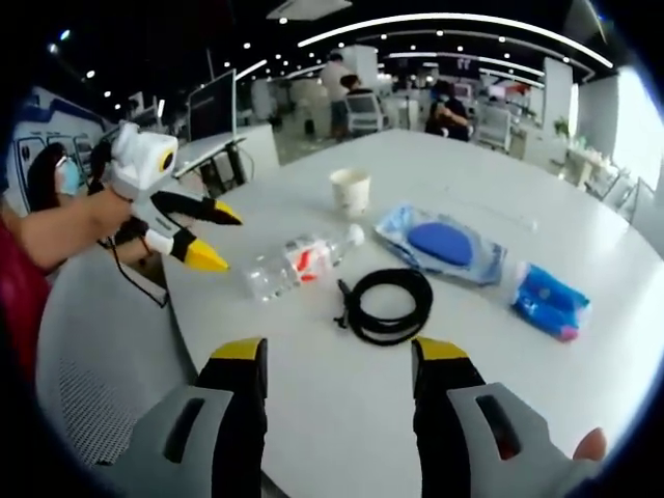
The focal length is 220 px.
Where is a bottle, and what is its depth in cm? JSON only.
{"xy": [307, 256], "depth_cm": 27.2}
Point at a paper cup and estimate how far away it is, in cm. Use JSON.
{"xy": [356, 192], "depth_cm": 35.9}
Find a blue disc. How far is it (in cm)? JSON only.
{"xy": [439, 241], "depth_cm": 31.6}
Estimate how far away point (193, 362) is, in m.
0.207
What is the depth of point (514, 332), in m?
0.189
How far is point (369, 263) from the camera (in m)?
0.317
